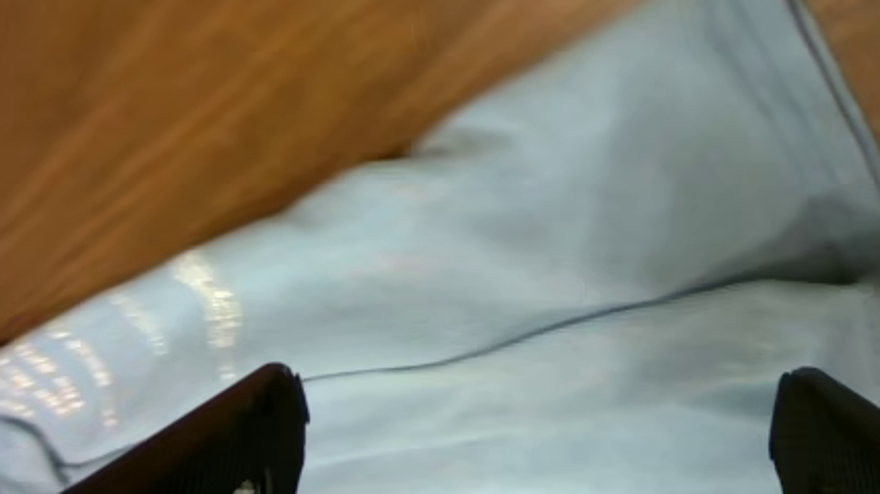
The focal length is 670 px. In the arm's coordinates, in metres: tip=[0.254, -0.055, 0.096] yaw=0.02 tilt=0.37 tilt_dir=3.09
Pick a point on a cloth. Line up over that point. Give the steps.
Cloth: pixel (540, 300)
Spot straight below the gripper: (679, 143)
Offset right in the picture ≈ -0.042 m
Offset up in the picture ≈ -0.063 m
Picture right, in the arm's axes = (cos(yaw), sin(yaw)) = (cos(0.02), sin(0.02)) = (1.000, 0.020)
Picture up, in the arm's axes = (-sin(yaw), cos(yaw)) = (-0.020, 1.000)
Move = offset right × picture right + offset up × picture up = -0.042 × (1.000, 0.020) + (-0.063) × (-0.020, 1.000) = (-0.041, -0.064) m
Goal = tip + move = (0.254, -0.055) + (-0.041, -0.064) = (0.213, -0.119) m
Distance to move = √((-0.041)² + (-0.064)²) = 0.076 m
Lined up before moving (within 0.02 m)? 0.076 ≥ 0.02, so no
